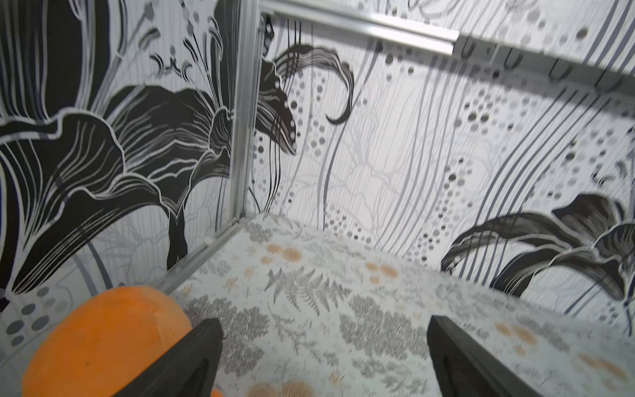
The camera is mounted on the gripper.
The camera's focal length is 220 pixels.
* **tool tip to the orange plush toy located at (120, 331):** 7.8 inches.
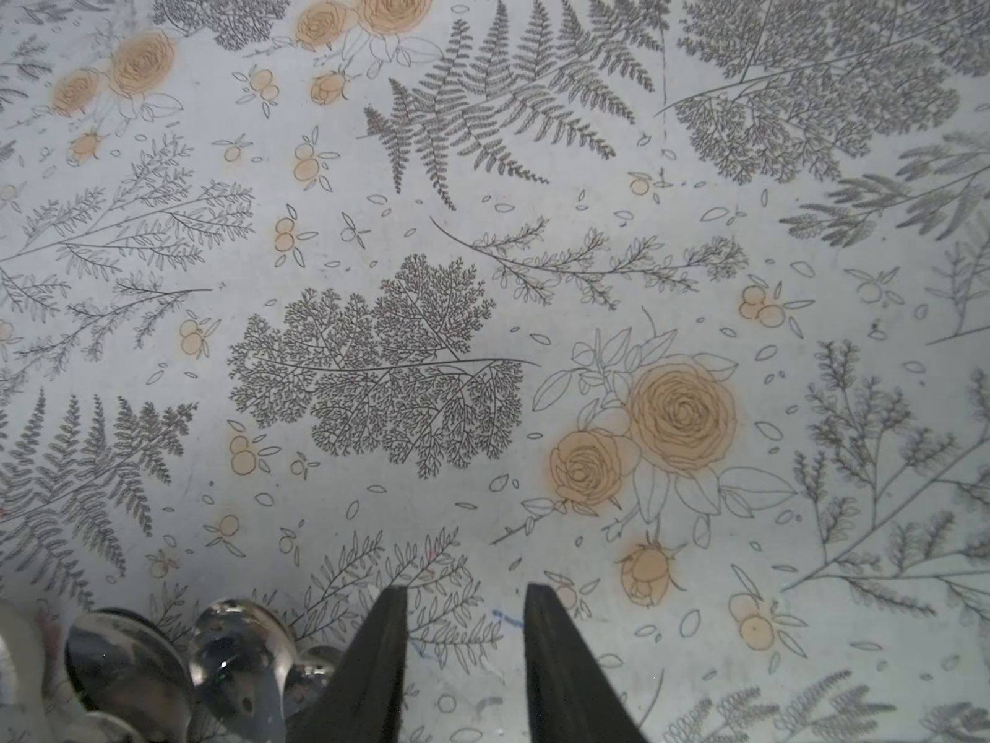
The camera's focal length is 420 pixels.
* **tool tip to the silver spoon located at (242, 648):** 4.0 inches.
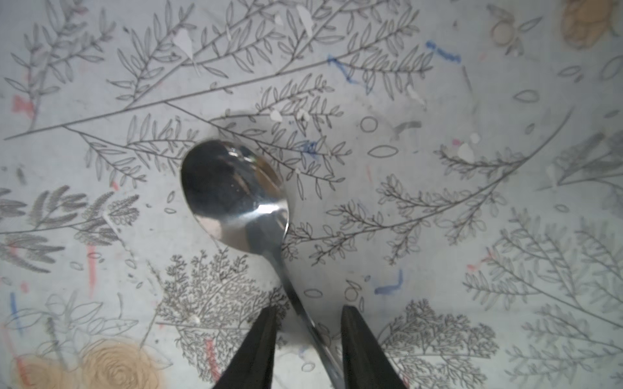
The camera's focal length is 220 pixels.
* **tool tip to the steel spoon located at (230, 212):** 2.2 inches.
